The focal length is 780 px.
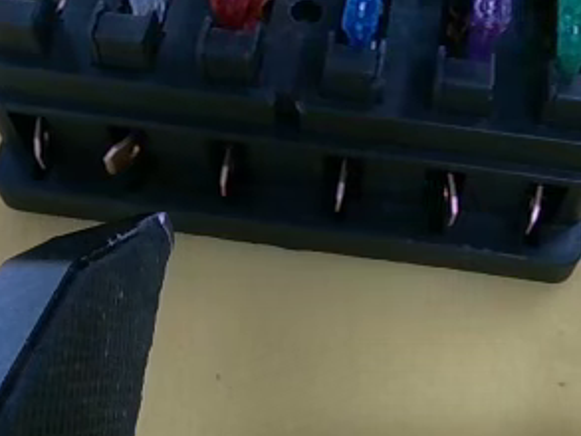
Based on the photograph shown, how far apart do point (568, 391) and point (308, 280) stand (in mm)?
45

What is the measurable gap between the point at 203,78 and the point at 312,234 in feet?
0.10

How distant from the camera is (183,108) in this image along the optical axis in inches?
4.60

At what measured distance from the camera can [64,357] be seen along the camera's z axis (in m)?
0.07

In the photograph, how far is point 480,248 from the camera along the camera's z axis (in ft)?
0.41

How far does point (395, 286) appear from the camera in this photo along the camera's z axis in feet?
0.43

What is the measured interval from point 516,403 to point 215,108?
64mm

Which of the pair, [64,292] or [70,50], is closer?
[64,292]

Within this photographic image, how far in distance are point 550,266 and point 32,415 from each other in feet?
0.28

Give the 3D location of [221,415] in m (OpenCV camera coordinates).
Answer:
(-0.010, 0.029, 0.119)

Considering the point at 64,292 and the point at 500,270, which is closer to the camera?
the point at 64,292

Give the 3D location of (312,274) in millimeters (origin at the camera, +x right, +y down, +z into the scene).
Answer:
(4, 9, 131)

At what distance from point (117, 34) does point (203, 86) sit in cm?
1.4

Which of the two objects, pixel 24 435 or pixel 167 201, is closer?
pixel 24 435

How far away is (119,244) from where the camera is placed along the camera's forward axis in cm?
8.9

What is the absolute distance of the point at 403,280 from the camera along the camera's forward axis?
0.428 feet

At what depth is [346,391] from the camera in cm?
12.1

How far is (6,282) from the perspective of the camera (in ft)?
0.25

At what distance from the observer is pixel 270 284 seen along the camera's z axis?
0.428 feet

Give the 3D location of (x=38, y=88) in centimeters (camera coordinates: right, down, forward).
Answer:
(-3.7, -1.9, 11.8)

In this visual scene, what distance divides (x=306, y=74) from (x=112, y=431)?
57 mm
